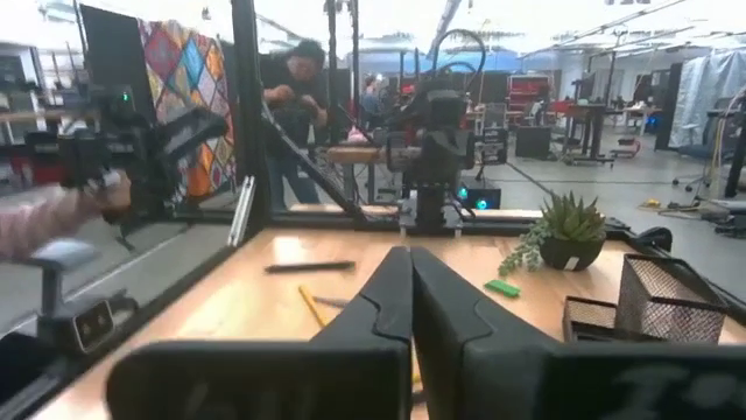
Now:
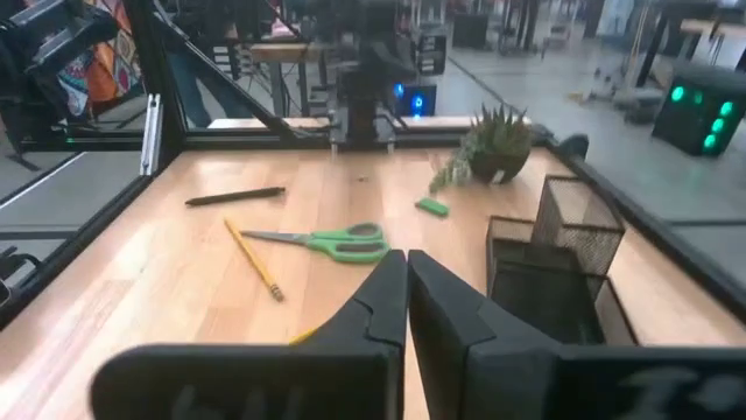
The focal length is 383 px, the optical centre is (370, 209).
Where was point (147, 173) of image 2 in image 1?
[233, 243]
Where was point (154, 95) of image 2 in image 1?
[250, 177]
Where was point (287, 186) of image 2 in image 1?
[357, 261]
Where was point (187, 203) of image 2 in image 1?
[265, 270]
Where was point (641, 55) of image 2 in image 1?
[725, 166]
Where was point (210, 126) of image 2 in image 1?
[291, 208]
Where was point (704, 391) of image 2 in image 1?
on the gripper
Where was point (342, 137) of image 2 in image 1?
[411, 221]
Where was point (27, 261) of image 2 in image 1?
[129, 307]
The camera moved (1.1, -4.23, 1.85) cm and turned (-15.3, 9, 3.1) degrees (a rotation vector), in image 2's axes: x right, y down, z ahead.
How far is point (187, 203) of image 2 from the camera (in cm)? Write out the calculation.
In image 1: (265, 270)
Lens distortion: small
Corrected for the turn = (265, 270) rotated by (15.3, -9, -3.1) degrees = (199, 175)
Disparity in y = 175 - 203 = -28 px
Pixels from centre = 175 - 209 = -34 px
Depth = (focal length * move down - pixels from centre * move ahead) / disparity = (383 * (-4.23) - (-34) * 1.85) / (-28) = (-1620.09 - (-62.9)) / (-28) = -1557.19 / (-28) = 55.6 cm
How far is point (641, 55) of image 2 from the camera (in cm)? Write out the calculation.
In image 1: (725, 166)
Lens distortion: small
Corrected for the turn = (725, 166) rotated by (15.3, -9, -3.1) degrees = (641, 52)
Disparity in y = 52 - 55 = -3 px, too small to triangulate
Estimated depth: about 369.6 cm
